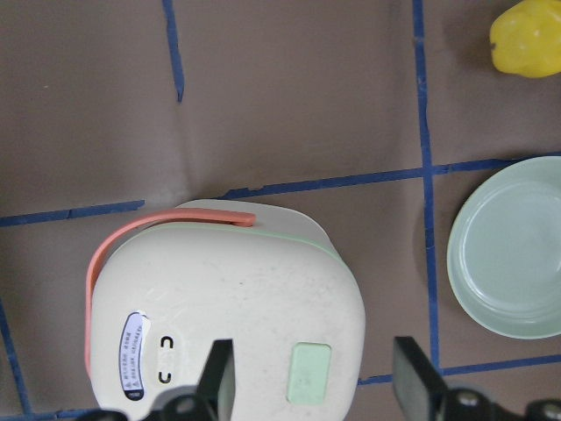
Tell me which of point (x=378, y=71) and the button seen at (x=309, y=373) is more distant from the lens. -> Point (x=378, y=71)
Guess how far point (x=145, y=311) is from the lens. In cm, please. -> About 25.5 centimeters
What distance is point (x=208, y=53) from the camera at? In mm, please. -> About 399 millimeters
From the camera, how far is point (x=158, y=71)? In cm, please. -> About 40.1 centimeters
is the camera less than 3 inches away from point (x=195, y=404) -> No
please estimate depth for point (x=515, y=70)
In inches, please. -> About 15.0 inches
